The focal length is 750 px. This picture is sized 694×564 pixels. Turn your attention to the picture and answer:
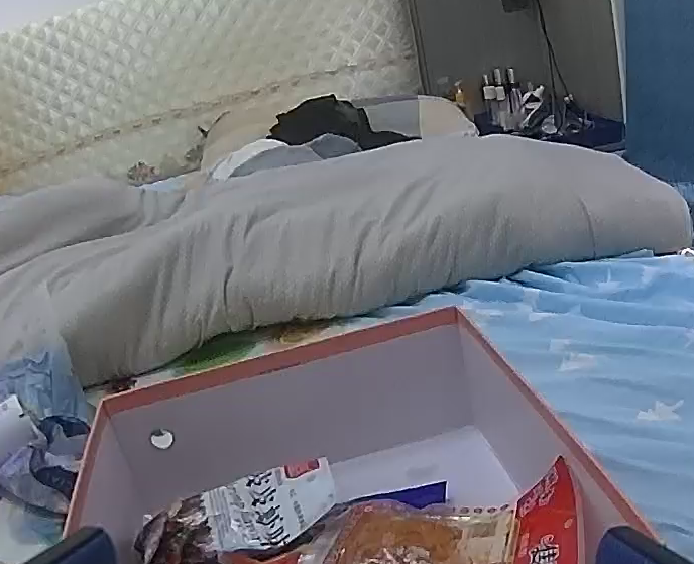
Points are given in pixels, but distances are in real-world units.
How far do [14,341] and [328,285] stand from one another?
38.5 cm

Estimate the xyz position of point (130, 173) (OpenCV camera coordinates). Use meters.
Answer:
(-0.601, -0.311, 2.019)

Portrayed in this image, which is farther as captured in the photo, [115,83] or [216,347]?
[115,83]

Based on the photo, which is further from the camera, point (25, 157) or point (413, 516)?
point (25, 157)

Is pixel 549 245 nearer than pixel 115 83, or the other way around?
pixel 549 245

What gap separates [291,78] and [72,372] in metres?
1.455

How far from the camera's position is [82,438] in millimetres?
680

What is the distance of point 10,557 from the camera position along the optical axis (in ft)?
1.910

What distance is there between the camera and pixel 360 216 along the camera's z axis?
3.119ft

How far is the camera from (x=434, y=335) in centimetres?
61.2

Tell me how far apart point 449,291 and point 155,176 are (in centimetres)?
132.7

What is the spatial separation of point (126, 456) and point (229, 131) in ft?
4.823

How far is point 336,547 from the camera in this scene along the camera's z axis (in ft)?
1.415

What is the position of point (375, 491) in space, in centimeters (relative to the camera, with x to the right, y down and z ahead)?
(2.3, 16.8, 58.6)

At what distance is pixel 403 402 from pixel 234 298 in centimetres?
32.9

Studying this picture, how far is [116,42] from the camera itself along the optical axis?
1.944m

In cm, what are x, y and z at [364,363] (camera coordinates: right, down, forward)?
(1.4, 6.7, 61.1)

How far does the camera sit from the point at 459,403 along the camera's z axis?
0.633 meters

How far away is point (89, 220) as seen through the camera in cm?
109.7

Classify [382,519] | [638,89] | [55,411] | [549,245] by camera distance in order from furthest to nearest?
1. [638,89]
2. [549,245]
3. [55,411]
4. [382,519]

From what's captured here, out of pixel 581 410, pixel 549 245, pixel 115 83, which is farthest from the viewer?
pixel 115 83

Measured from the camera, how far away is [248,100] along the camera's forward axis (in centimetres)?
204.9

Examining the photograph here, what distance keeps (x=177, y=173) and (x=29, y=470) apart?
1496 mm
